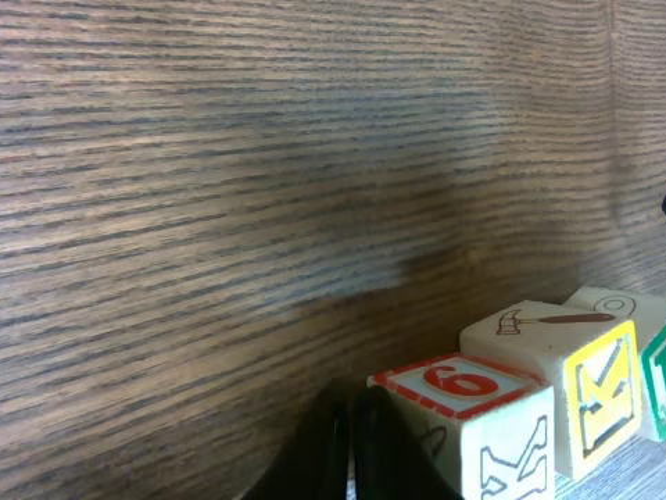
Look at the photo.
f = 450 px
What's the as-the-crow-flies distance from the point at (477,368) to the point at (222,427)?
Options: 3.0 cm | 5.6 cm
5.6 cm
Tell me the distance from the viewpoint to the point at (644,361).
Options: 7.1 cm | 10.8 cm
10.8 cm
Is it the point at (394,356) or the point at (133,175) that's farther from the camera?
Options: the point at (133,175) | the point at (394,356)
the point at (394,356)
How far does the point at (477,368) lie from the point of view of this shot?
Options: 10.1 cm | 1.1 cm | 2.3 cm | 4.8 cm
10.1 cm
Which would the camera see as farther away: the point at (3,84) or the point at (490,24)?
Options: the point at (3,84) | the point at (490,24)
the point at (490,24)
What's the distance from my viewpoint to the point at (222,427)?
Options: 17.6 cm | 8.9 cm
8.9 cm
